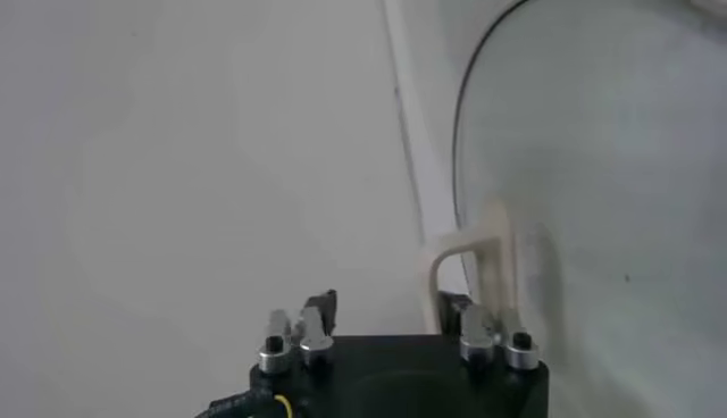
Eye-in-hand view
Question: How far from the camera would you say the point at (197, 300) is? Round it.
Answer: 53cm

Question: The point at (702, 174) closer than the point at (114, 147)?
Answer: yep

Question: Relative to the point at (590, 199), how far back does the point at (297, 242) sit? Round it.
Answer: 37cm

Question: depth of the point at (82, 170)
Round it.
Answer: 48cm

Question: If I drew a straight line from the point at (114, 147) to the point at (82, 170), how long would it be? Round it.
Answer: 5cm

Question: Find the depth of the point at (177, 319). Round it.
Answer: 53cm

